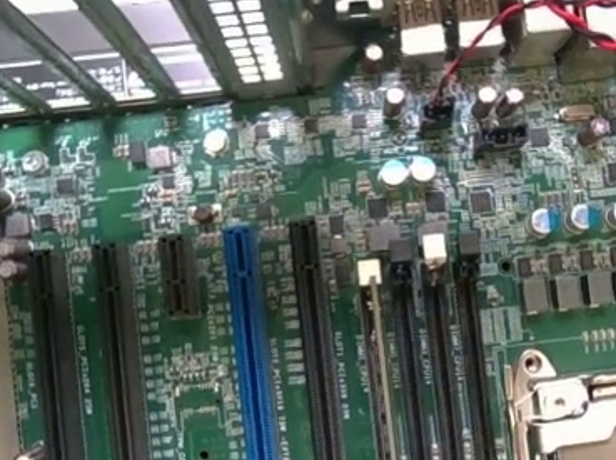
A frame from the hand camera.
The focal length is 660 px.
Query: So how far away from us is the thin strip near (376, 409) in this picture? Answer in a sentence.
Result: It's about 8.0 in away.
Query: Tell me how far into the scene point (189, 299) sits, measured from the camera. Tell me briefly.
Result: About 8.1 in from the camera.
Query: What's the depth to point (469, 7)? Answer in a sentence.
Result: The depth is 8.1 in.
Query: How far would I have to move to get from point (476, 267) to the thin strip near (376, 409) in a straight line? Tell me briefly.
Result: approx 2.2 in
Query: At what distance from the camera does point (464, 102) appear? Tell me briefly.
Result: Maybe 8.6 in.
